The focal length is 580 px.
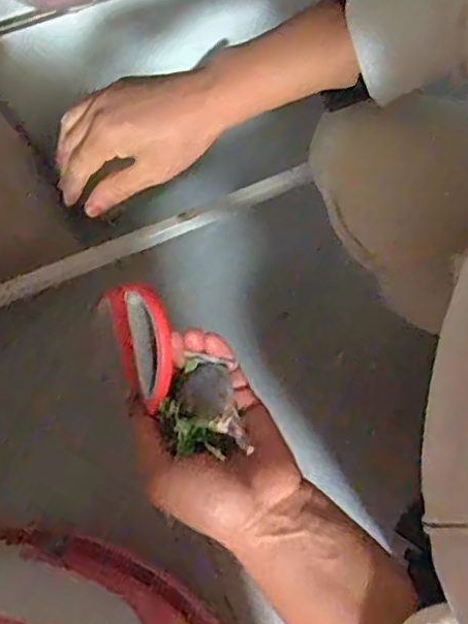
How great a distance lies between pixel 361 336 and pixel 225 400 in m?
0.410

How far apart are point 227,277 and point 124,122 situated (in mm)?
456

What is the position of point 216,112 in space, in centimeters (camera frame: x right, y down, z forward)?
(-1.2, -13.7, 37.5)

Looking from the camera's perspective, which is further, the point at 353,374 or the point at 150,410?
the point at 353,374

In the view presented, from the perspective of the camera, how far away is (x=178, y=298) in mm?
817

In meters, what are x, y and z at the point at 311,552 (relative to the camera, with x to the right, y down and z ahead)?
(0.044, 0.126, 0.355)

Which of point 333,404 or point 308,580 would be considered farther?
point 333,404

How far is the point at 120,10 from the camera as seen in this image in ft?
2.010

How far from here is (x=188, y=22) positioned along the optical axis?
68.6 centimetres

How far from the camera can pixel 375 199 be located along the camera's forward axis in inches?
20.25

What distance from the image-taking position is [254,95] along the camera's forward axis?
375mm

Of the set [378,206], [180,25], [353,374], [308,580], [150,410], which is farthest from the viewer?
[353,374]

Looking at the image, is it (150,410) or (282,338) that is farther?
(282,338)

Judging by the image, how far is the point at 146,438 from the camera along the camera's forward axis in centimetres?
39.6

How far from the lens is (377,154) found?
502 millimetres

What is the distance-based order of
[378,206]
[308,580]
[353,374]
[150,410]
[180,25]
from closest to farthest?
[308,580]
[150,410]
[378,206]
[180,25]
[353,374]

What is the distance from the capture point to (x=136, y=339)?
0.397 metres

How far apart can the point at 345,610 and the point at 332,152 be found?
33.9 cm

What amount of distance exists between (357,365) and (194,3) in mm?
502

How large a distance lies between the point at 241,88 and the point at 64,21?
0.353 meters

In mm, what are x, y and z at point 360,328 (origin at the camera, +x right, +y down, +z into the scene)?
(166, 13, 775)

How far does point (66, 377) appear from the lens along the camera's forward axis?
2.744 ft

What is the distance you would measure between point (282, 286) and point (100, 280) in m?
0.249
